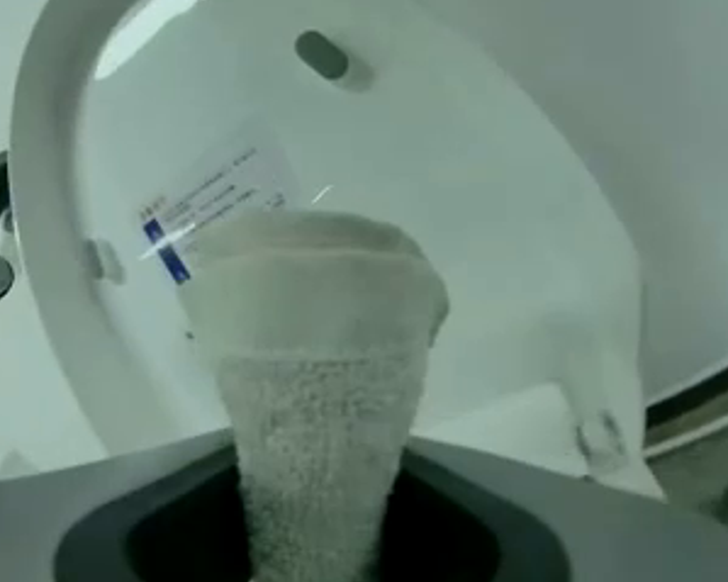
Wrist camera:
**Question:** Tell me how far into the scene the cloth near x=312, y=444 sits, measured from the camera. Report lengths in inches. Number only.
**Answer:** 3.0

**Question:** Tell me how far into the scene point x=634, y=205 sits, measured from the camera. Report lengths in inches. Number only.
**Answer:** 9.9

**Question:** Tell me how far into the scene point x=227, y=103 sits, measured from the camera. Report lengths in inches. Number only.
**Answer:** 8.6

